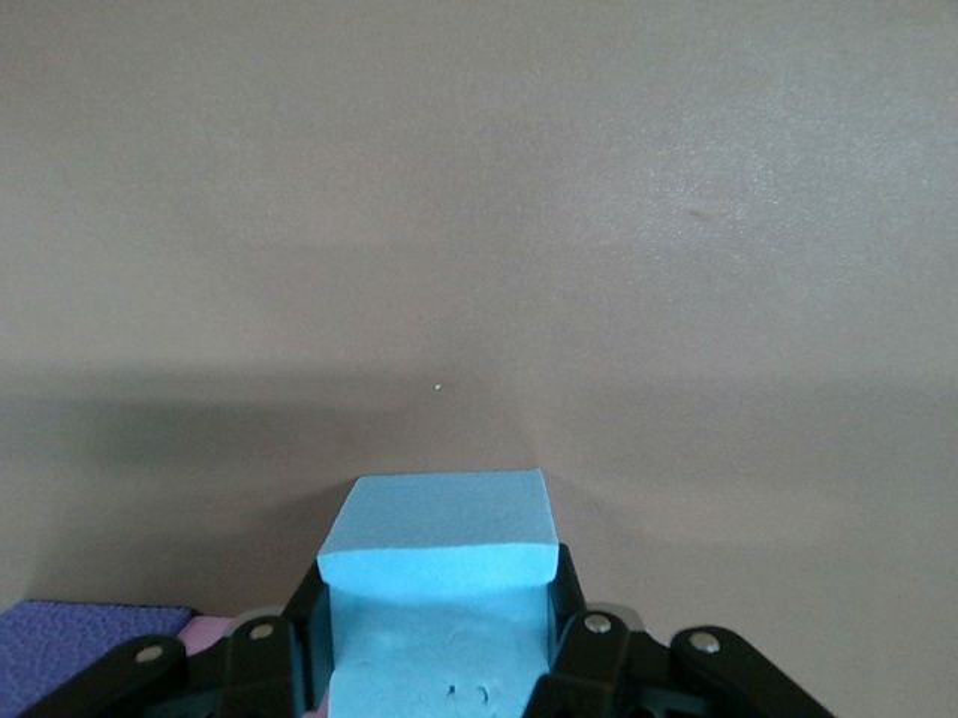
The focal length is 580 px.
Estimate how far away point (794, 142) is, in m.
0.177
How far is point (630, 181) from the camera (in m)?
0.179
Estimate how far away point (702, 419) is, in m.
0.188
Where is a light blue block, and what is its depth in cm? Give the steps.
Position in the image: (437, 561)
Endpoints: (332, 601), (546, 592)
Span in pixels = sqrt((546 - 332)^2 + (601 - 592)^2) = 214 px
Actual span: about 4.8 cm
Distance = focal length * actual span / span in pixels = 580 * 4.8 / 214 = 13.0 cm
